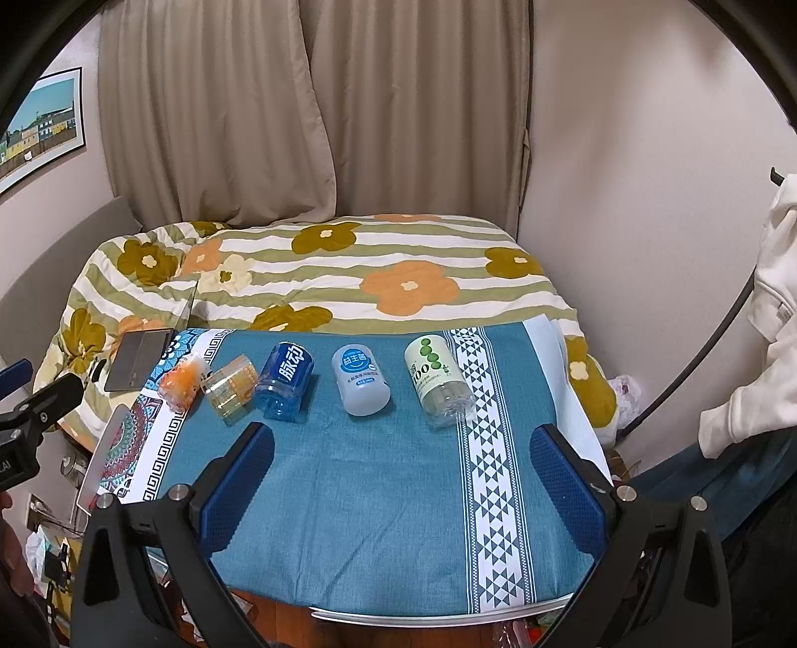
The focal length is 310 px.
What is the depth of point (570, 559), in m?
0.229
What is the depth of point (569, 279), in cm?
103.0
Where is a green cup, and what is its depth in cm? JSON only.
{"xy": [438, 382], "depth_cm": 35.1}
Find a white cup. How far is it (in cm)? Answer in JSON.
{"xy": [359, 380], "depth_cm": 35.5}
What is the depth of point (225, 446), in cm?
34.3
